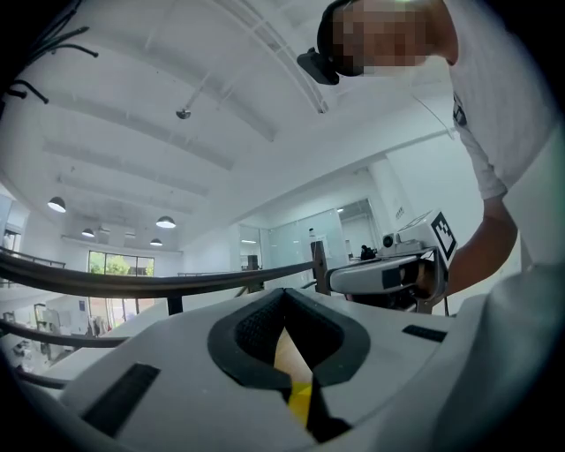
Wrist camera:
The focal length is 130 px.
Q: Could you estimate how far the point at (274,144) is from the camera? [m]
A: Approximately 3.116m.
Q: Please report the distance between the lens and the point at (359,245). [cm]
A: Looks like 495.0cm.
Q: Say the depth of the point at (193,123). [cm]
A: I'd estimate 231.1cm.
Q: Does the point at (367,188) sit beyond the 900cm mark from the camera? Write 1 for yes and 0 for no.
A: 0
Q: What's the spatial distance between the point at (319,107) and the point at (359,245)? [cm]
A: It comes to 488.8cm.
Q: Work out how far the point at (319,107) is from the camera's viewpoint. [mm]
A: Around 2218mm.
